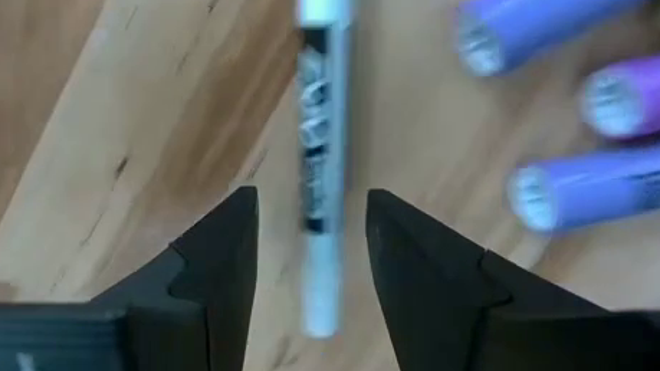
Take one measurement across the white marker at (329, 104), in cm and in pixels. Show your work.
True size: about 1.1 cm
Endpoints: (299, 104), (348, 104)
Size in pixels = 348 - 299 = 49 px
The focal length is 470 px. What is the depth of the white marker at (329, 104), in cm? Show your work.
Distance = focal length * true size / size in pixels = 470 * 1.1 / 49 = 10.6 cm
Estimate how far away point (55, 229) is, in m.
0.112
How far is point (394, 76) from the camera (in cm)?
11.3
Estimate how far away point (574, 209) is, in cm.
11.3
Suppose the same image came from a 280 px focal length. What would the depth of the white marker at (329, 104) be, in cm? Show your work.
Distance = focal length * true size / size in pixels = 280 * 1.1 / 49 = 6.3 cm
